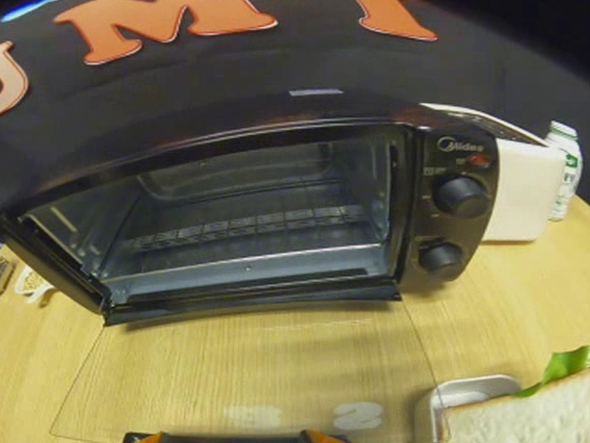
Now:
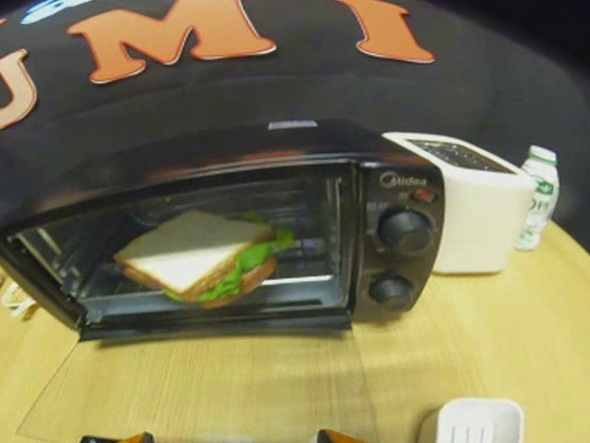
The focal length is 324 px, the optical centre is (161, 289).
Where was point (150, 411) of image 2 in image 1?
[188, 396]
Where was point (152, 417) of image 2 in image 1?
[191, 403]
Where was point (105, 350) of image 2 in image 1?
[134, 333]
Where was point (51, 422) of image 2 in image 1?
[81, 414]
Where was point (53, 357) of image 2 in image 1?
[77, 344]
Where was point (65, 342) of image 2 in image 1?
[89, 327]
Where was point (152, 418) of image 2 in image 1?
[191, 405]
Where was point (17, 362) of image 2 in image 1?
[38, 353]
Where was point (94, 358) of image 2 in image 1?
[122, 342]
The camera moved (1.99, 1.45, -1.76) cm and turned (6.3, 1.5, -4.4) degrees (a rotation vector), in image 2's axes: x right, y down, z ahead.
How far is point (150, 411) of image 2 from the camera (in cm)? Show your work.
Match in image 1: (188, 396)
Lens distortion: too large to triangulate
Depth by eye: about 29.0 cm
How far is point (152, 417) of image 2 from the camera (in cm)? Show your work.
Match in image 1: (191, 403)
Lens distortion: too large to triangulate
Depth by eye: about 28.5 cm
